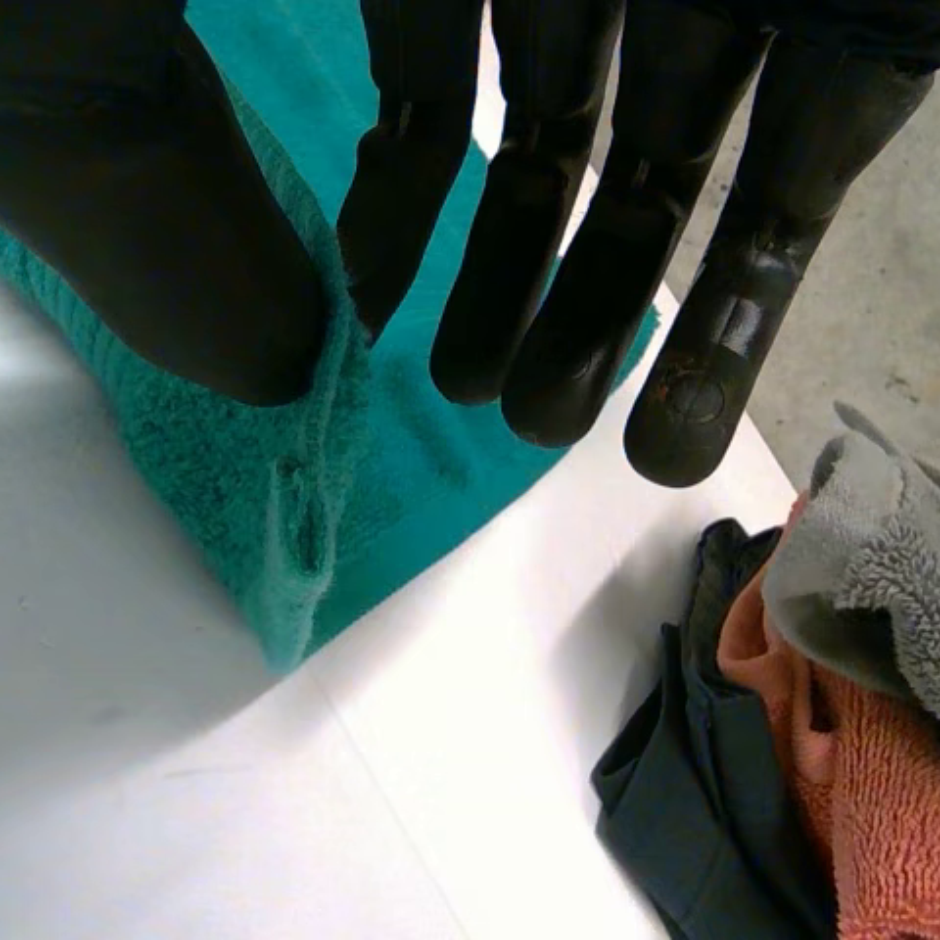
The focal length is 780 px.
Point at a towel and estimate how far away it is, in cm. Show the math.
Pixel: (880, 792)
Edge pixels: (800, 801), (935, 738)
Apparent span = sqrt((935 - 800)^2 + (801 - 738)^2) = 149 px
Real span: about 4.2 cm
Distance from the camera = focal length * real span / apparent span = 780 * 4.2 / 149 = 22.0 cm
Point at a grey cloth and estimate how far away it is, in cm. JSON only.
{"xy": [888, 586], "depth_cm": 17.7}
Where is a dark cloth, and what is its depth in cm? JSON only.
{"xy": [702, 823], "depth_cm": 23.4}
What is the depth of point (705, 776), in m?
0.236
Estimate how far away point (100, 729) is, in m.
0.150
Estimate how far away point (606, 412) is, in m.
0.407
